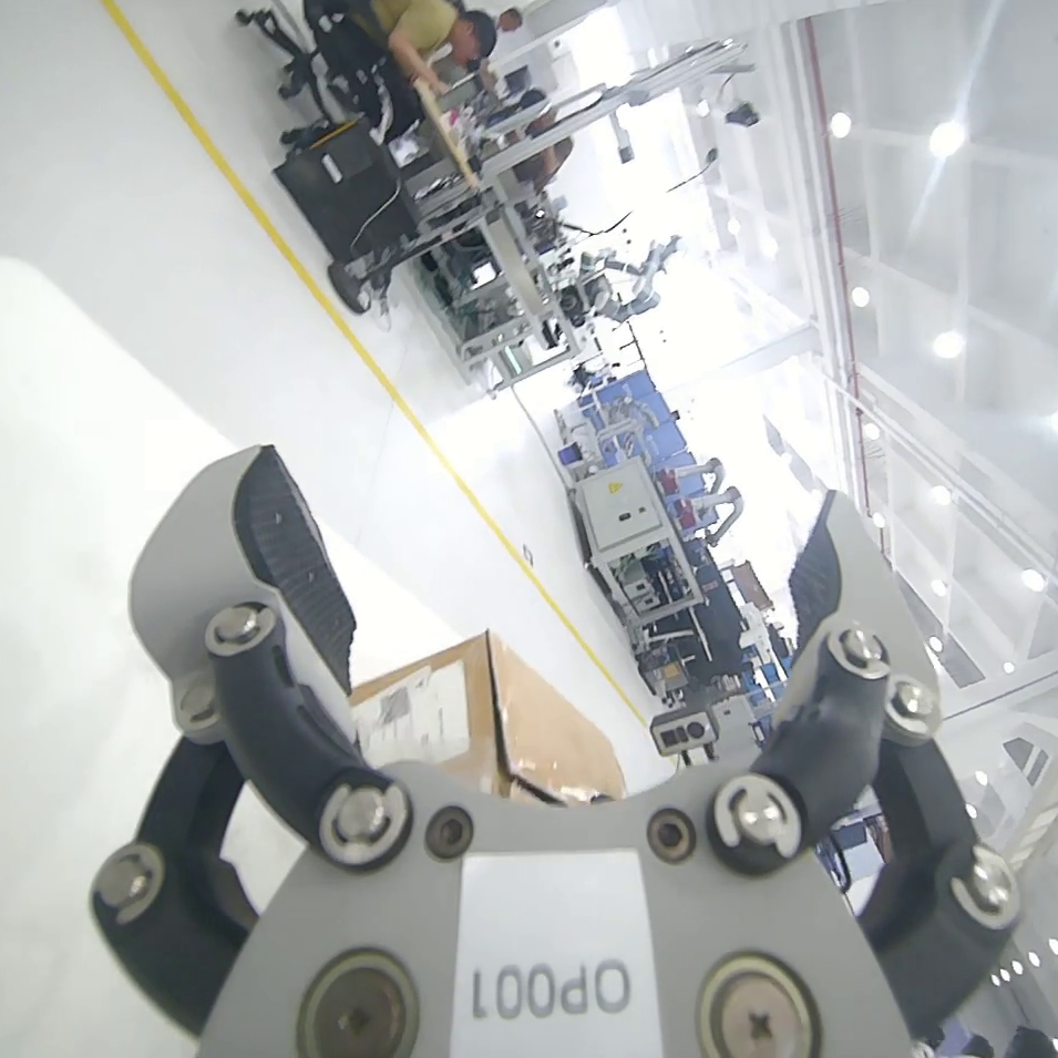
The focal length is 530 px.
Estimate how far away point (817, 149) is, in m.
4.704
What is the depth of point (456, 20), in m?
2.759
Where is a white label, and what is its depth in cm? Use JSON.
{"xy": [554, 971], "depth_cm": 4.7}
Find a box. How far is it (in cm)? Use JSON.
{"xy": [470, 710], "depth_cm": 40.4}
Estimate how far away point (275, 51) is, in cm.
279.1
